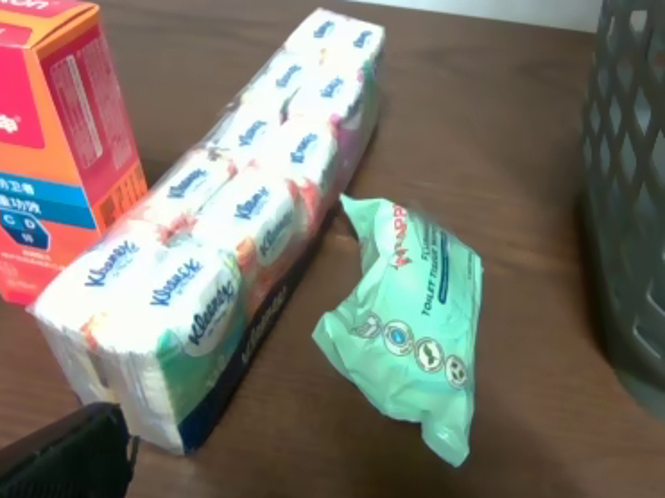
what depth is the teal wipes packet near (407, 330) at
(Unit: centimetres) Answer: Its depth is about 22.9 centimetres.
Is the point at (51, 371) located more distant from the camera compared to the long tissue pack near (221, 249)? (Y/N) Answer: Y.
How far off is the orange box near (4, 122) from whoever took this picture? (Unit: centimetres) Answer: About 22.1 centimetres.
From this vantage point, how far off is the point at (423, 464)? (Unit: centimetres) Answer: Depth: 24.0 centimetres.
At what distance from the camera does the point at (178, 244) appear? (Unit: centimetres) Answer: I'd say 23.5 centimetres.
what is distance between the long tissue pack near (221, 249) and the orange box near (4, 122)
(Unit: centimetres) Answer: About 8.7 centimetres.
